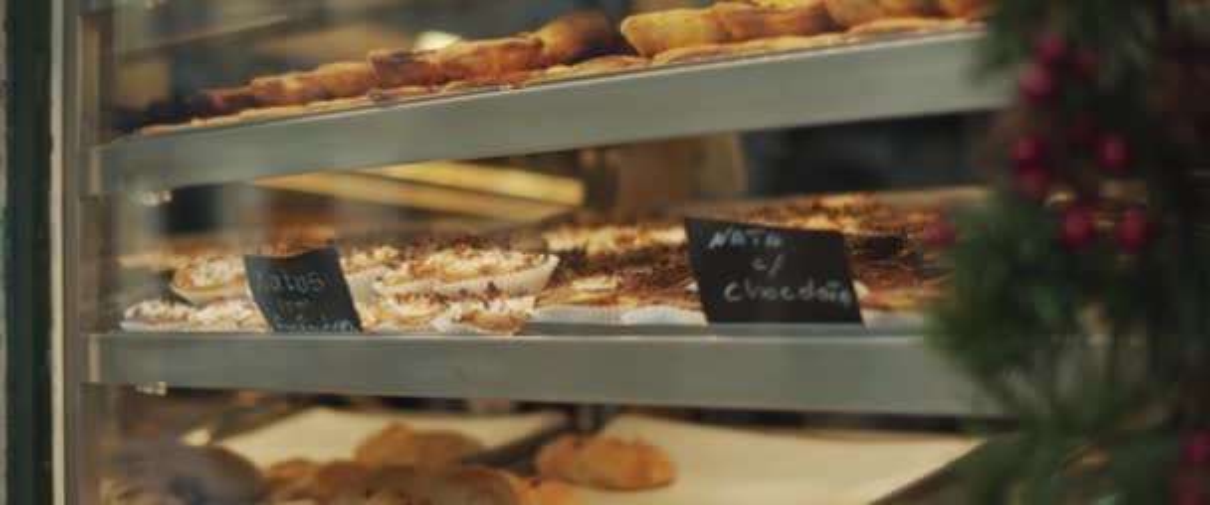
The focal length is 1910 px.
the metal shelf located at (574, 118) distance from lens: 110.3 centimetres
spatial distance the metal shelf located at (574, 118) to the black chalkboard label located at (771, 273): 14.6 centimetres
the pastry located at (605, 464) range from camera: 136.7 centimetres
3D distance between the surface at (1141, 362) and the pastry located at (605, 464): 57.8 centimetres
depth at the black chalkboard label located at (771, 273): 107.0 centimetres
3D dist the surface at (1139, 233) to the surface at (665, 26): 42.9 centimetres
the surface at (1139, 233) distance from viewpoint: 81.4 centimetres
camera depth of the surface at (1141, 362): 85.0 centimetres
